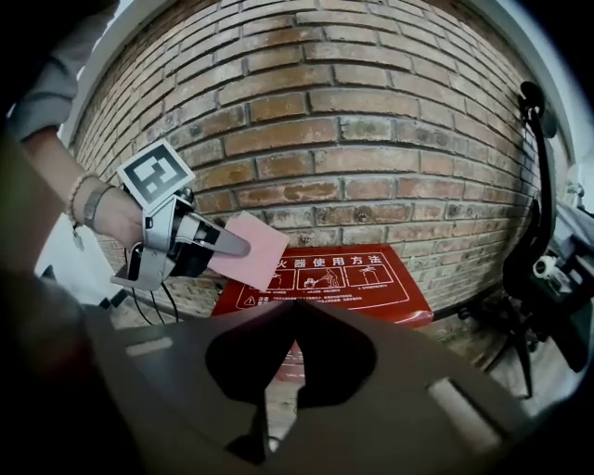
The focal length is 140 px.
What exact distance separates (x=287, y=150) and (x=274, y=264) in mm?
222

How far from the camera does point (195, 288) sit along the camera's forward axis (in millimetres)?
500

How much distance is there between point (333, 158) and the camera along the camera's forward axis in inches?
10.16

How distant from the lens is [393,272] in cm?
23.2

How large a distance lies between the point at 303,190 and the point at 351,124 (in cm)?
16.6

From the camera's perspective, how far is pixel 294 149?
0.840 feet

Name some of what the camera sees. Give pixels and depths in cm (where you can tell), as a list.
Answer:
- black office chair (543, 233)
- cloth (255, 250): 22.1 cm
- box (367, 279): 22.8 cm

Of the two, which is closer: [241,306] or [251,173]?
[241,306]

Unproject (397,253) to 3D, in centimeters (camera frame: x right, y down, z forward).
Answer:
(28.2, 5.6, 34.7)

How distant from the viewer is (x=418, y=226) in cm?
30.5

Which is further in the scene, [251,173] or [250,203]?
[250,203]

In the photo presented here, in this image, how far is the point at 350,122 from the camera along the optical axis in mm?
222

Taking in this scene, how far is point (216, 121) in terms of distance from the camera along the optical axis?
232mm

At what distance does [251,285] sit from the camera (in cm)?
20.8

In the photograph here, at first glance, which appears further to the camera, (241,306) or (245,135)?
(245,135)

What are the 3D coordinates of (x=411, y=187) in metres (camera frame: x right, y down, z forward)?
(0.264, -0.107, 0.265)

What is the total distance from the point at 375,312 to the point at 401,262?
0.454 ft

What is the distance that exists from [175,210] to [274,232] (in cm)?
15.3
